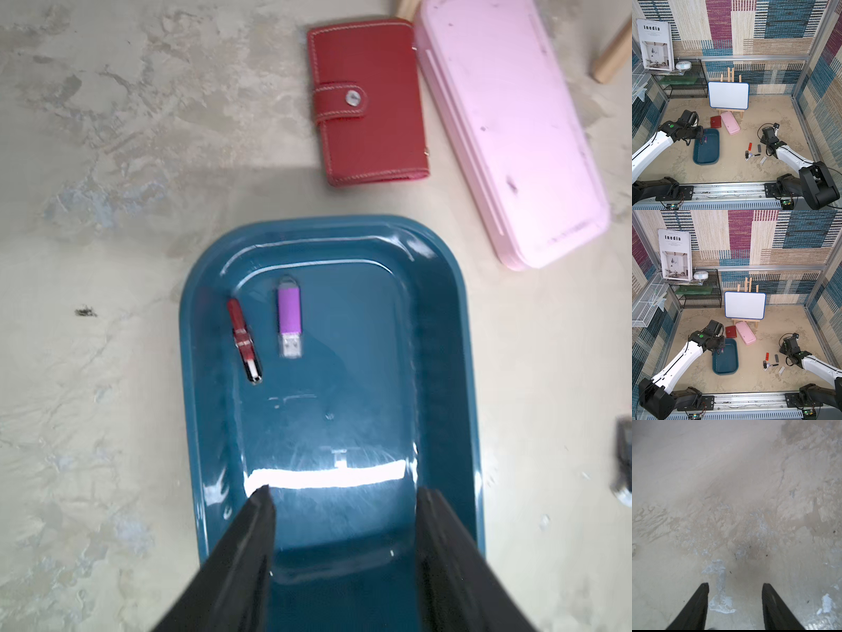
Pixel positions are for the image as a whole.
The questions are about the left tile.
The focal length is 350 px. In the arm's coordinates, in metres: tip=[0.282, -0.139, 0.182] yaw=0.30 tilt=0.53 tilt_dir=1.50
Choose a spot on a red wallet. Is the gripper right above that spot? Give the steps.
Red wallet: at (370, 99)
Going straight down, the gripper lands at: (305, 389)
Error right in the image ≈ 0.043 m
Error up in the image ≈ 0.188 m
Image right, in the arm's axes = (cos(yaw), sin(yaw)) = (cos(0.30), sin(0.30)) = (0.955, 0.296)
Image up, in the arm's axes = (-sin(yaw), cos(yaw)) = (-0.296, 0.955)
Move = error right * image right + error up * image up = 0.043 * (0.955, 0.296) + 0.188 * (-0.296, 0.955) = (-0.015, 0.192) m
New position = tip + move = (0.282, -0.139) + (-0.015, 0.192) = (0.267, 0.053) m
Length of the move = sqrt((-0.015)^2 + 0.192^2) = 0.193 m
Lined up (within 0.02 m)? 0.193 >= 0.02, so no
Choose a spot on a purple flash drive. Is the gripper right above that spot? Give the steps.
Purple flash drive: at (289, 310)
Going straight down, the gripper lands at: (305, 389)
Error right in the image ≈ -0.011 m
Error up in the image ≈ 0.054 m
Image right, in the arm's axes = (cos(yaw), sin(yaw)) = (cos(0.30), sin(0.30)) = (0.955, 0.296)
Image up, in the arm's axes = (-sin(yaw), cos(yaw)) = (-0.296, 0.955)
Move = error right * image right + error up * image up = -0.011 * (0.955, 0.296) + 0.054 * (-0.296, 0.955) = (-0.026, 0.048) m
New position = tip + move = (0.282, -0.139) + (-0.026, 0.048) = (0.256, -0.091) m
Length of the move = sqrt((-0.026)^2 + 0.048^2) = 0.055 m
Lined up (within 0.02 m)? 0.055 >= 0.02, so no
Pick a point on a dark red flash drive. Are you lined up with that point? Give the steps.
Dark red flash drive: at (243, 338)
Going straight down, the gripper lands at: (305, 389)
Error right in the image ≈ -0.041 m
Error up in the image ≈ 0.036 m
Image right, in the arm's axes = (cos(yaw), sin(yaw)) = (cos(0.30), sin(0.30)) = (0.955, 0.296)
Image up, in the arm's axes = (-sin(yaw), cos(yaw)) = (-0.296, 0.955)
Move = error right * image right + error up * image up = -0.041 * (0.955, 0.296) + 0.036 * (-0.296, 0.955) = (-0.050, 0.022) m
New position = tip + move = (0.282, -0.139) + (-0.050, 0.022) = (0.232, -0.117) m
Length of the move = sqrt((-0.050)^2 + 0.022^2) = 0.055 m
Lined up (within 0.02 m)? 0.055 >= 0.02, so no
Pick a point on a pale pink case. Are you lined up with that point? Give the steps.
Pale pink case: at (509, 125)
Going straight down, the gripper lands at: (305, 389)
Error right in the image ≈ 0.139 m
Error up in the image ≈ 0.172 m
Image right, in the arm's axes = (cos(yaw), sin(yaw)) = (cos(0.30), sin(0.30)) = (0.955, 0.296)
Image up, in the arm's axes = (-sin(yaw), cos(yaw)) = (-0.296, 0.955)
Move = error right * image right + error up * image up = 0.139 * (0.955, 0.296) + 0.172 * (-0.296, 0.955) = (0.082, 0.205) m
New position = tip + move = (0.282, -0.139) + (0.082, 0.205) = (0.364, 0.066) m
Length of the move = sqrt(0.082^2 + 0.205^2) = 0.221 m
Lined up (within 0.02 m)? 0.221 >= 0.02, so no
